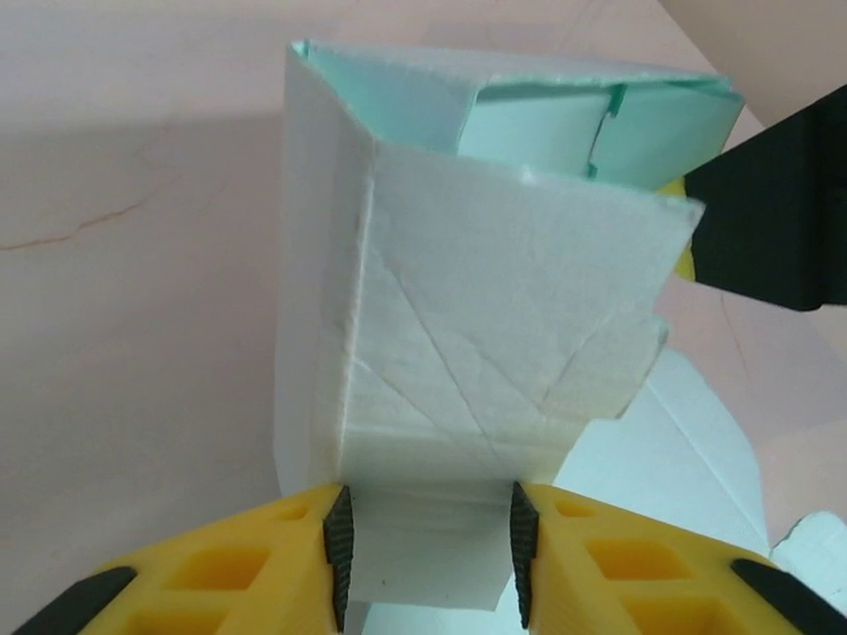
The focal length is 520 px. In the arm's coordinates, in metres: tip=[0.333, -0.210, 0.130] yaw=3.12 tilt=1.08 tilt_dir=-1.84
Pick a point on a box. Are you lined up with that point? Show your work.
Box: at (503, 304)
Where the gripper would land if lowered vertically: (431, 511)
Error right in the image ≈ -0.006 m, ignoring height (the point only appears right of the landing spot because of the viewpoint)
Error up in the image ≈ 0.020 m
Image right, in the arm's axes = (cos(yaw), sin(yaw)) = (cos(3.12), sin(3.12)) = (-1.000, 0.022)
Image up, in the arm's axes = (-sin(yaw), cos(yaw)) = (-0.022, -1.000)
Move = error right × image right + error up × image up = -0.006 × (-1.000, 0.022) + 0.020 × (-0.022, -1.000) = (0.006, -0.020) m
New position = tip + move = (0.333, -0.210) + (0.006, -0.020) = (0.339, -0.230) m
Distance to move = √(0.006² + (-0.020)²) = 0.021 m
Lined up (within 0.02 m)? 0.021 ≥ 0.02, so no
